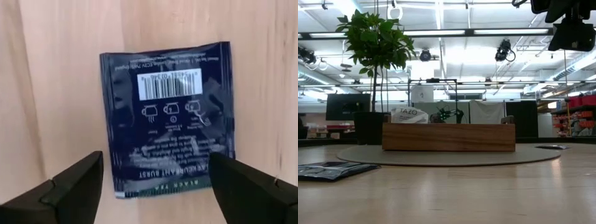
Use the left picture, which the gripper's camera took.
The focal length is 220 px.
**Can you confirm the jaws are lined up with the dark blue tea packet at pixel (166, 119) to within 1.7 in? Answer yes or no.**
Yes.

